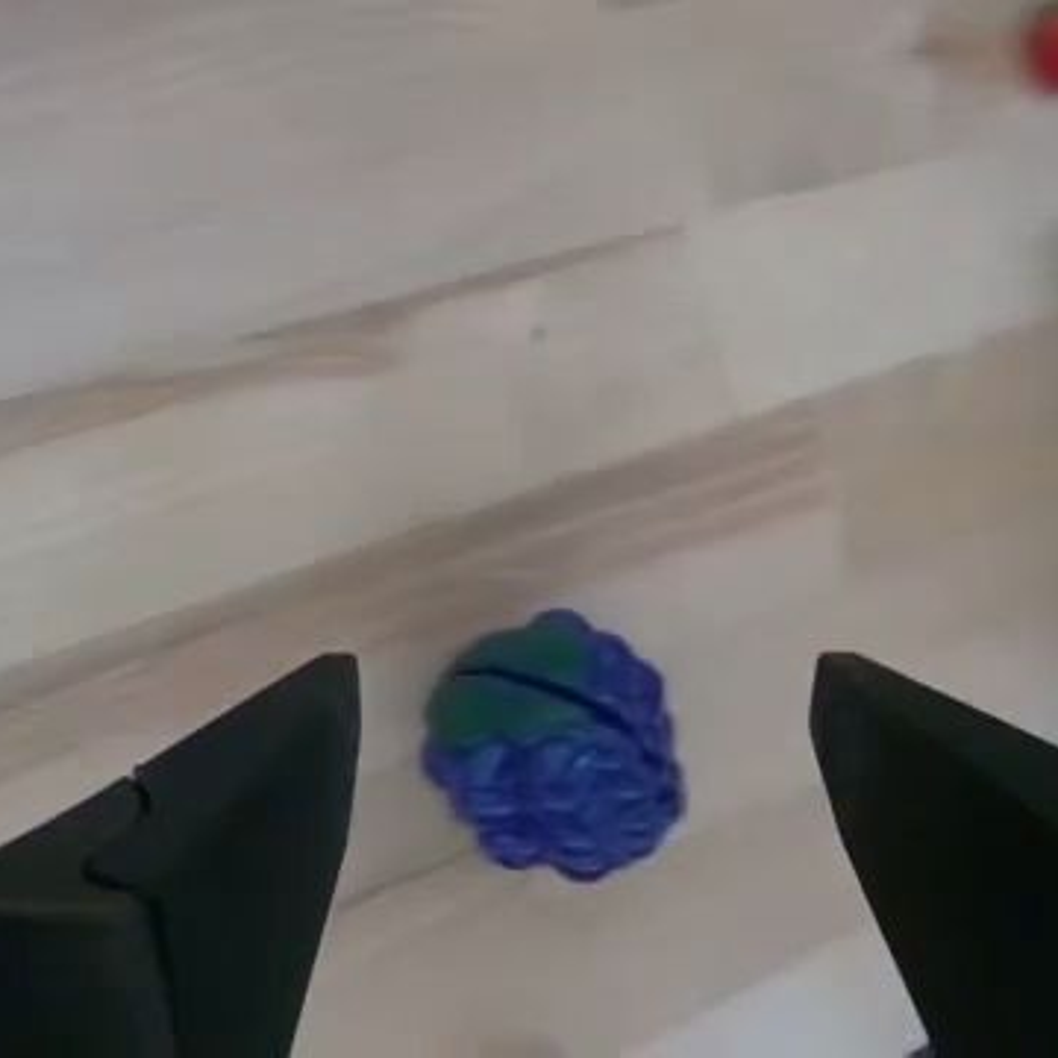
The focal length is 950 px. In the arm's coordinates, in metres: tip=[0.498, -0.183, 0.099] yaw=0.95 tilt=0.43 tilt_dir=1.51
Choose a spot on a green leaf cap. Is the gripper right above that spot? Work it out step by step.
Green leaf cap: pixel (492, 686)
Where the gripper would land: (387, 575)
Gap right in the picture ≈ 0.014 m
Gap up in the picture ≈ -0.020 m
Picture right, in the arm's axes = (cos(yaw), sin(yaw)) = (cos(0.95), sin(0.95)) = (0.582, 0.813)
Picture up, in the arm's axes = (-sin(yaw), cos(yaw)) = (-0.813, 0.582)
Move = gap right · picture right + gap up · picture up = 0.014 · (0.582, 0.813) + (-0.020) · (-0.813, 0.582) = (0.024, 0.000) m
Goal = tip + move = (0.498, -0.183) + (0.024, 0.000) = (0.522, -0.183) m
Distance to move = √(0.024² + 0.000²) = 0.024 m
Lined up (within 0.02 m)? 0.024 ≥ 0.02, so no
